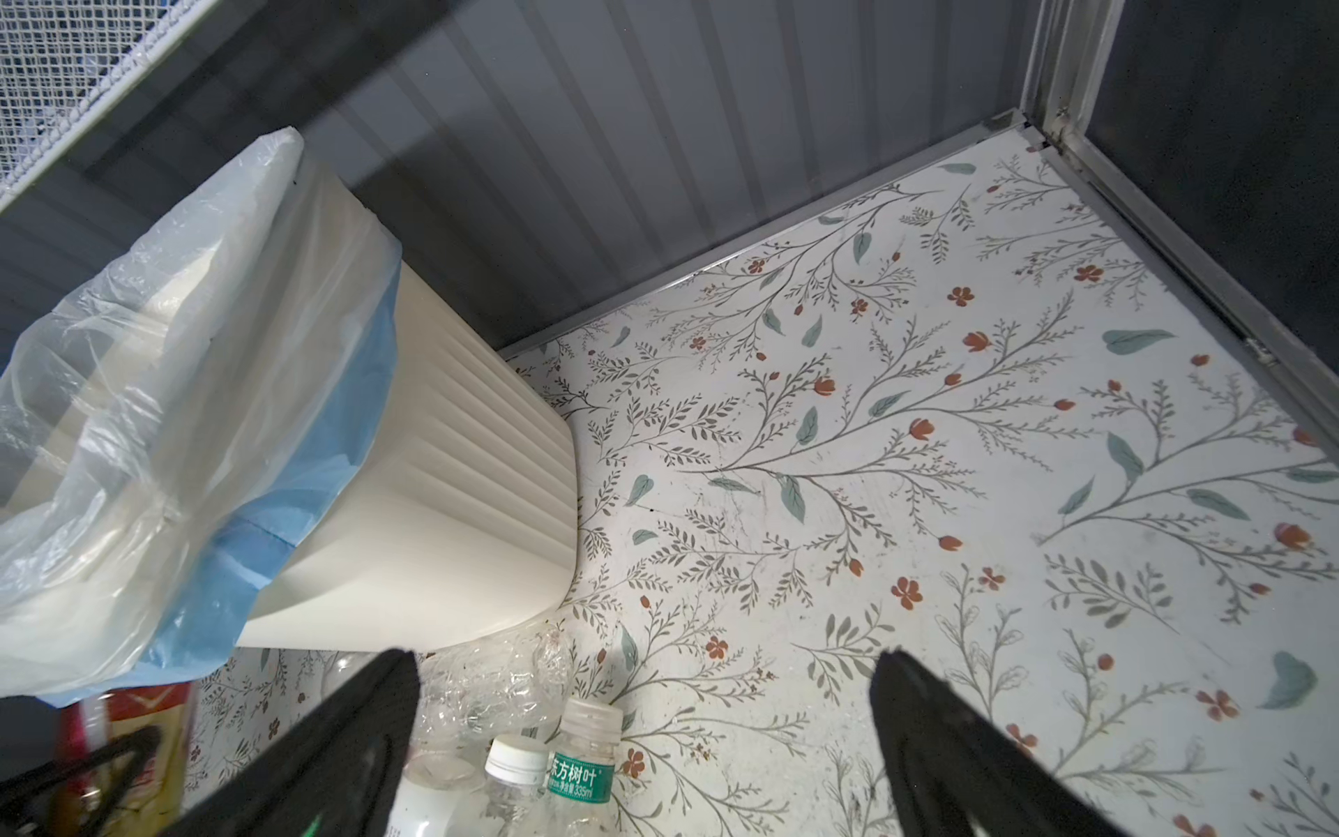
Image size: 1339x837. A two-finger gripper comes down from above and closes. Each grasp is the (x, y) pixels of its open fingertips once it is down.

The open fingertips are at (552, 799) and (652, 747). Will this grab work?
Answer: Yes

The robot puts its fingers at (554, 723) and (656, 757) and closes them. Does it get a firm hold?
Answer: No

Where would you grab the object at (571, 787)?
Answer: [[574, 819], [624, 679]]

